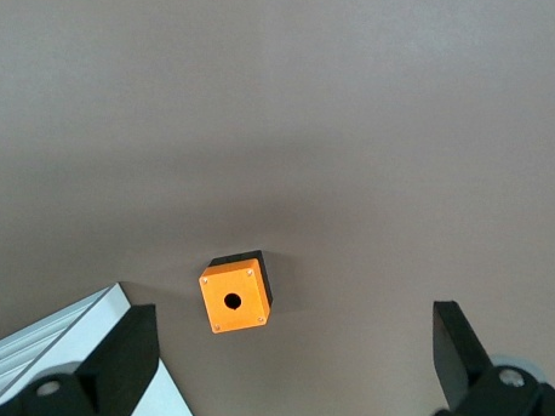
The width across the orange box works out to 3.3 inches.
